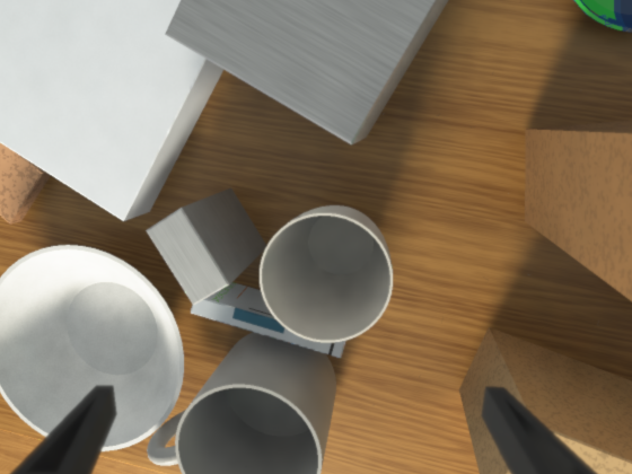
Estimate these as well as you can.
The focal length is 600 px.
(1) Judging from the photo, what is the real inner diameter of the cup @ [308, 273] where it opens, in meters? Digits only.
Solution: 0.059
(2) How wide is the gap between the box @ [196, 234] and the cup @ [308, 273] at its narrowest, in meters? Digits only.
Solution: 0.015
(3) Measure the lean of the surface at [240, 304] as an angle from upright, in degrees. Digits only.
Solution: 2
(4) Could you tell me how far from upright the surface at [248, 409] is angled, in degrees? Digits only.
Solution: 90
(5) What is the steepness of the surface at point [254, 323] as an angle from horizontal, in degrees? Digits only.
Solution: 0
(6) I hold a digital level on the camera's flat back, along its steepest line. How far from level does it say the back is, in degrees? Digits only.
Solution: 12
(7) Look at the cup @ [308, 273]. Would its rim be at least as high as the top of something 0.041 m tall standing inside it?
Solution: Yes
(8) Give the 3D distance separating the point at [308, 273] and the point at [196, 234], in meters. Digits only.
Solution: 0.091
